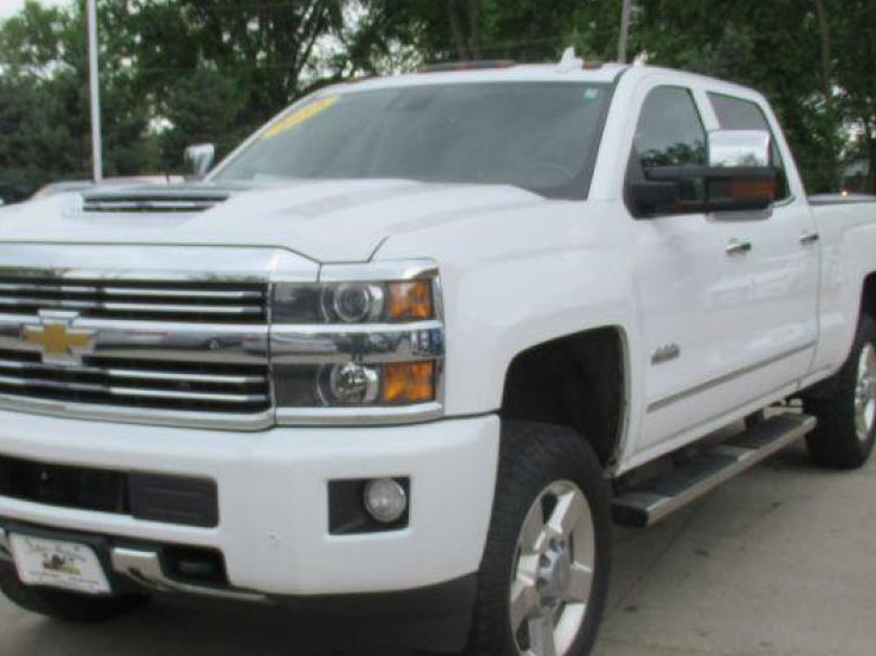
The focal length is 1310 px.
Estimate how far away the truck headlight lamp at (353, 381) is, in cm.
326.6
